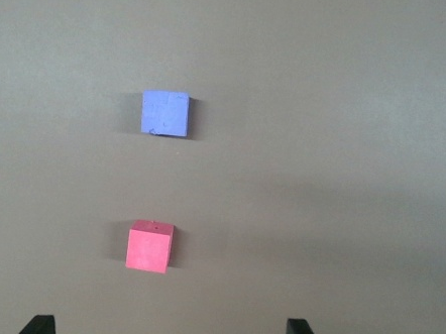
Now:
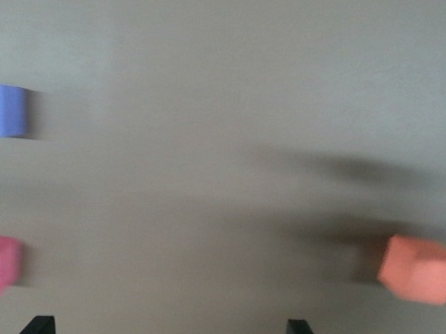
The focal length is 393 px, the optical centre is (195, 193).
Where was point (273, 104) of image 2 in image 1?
[397, 112]
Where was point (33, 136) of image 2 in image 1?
[197, 138]
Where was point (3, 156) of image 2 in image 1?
[168, 154]
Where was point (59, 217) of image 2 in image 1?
[211, 206]
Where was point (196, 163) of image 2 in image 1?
[330, 161]
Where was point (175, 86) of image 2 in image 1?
[316, 96]
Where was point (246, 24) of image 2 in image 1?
[378, 47]
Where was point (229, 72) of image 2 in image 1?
[362, 85]
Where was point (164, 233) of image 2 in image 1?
[300, 221]
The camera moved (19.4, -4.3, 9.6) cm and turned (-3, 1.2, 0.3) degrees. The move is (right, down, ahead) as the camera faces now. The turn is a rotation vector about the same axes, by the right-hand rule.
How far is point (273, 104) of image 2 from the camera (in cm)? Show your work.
Match in image 1: (397, 112)
Lens distortion: small
Corrected for the turn = (397, 112) rotated by (3, -1.2, -0.3) degrees = (389, 90)
Parallax in x = 389 - 273 = 116 px
Pixels from centre = 389 - 195 = 194 px
Depth = (focal length * move right - pixels from centre * move ahead) / parallax = (393 * 19.4 - 194 * 9.6) / 116 = (7624.2 - 1862.4) / 116 = 5761.8 / 116 = 49.7 cm
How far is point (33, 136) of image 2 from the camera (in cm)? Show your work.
Match in image 1: (197, 138)
Lens distortion: small
Corrected for the turn = (197, 138) rotated by (3, -1.2, -0.3) degrees = (188, 117)
Parallax in x = 188 - 33 = 155 px
Pixels from centre = 188 - 195 = -7 px
Depth = (focal length * move right - pixels from centre * move ahead) / parallax = (393 * 19.4 - (-7) * 9.6) / 155 = (7624.2 - (-67.2)) / 155 = 7691.4 / 155 = 49.6 cm
